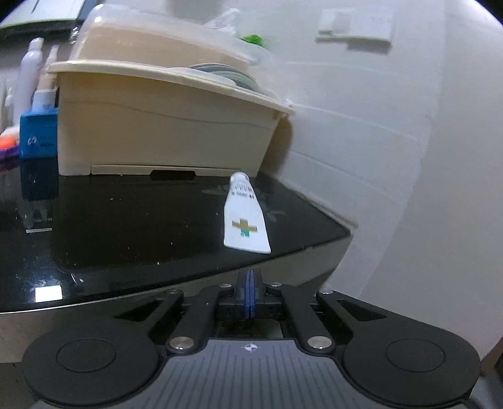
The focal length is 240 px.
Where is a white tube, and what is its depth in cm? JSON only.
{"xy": [247, 219], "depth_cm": 27.9}
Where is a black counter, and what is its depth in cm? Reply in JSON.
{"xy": [126, 233], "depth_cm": 20.1}
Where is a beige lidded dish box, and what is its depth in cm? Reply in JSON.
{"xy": [163, 126], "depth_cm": 30.3}
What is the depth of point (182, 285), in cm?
17.5
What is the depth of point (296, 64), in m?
0.42
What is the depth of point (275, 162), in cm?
49.6
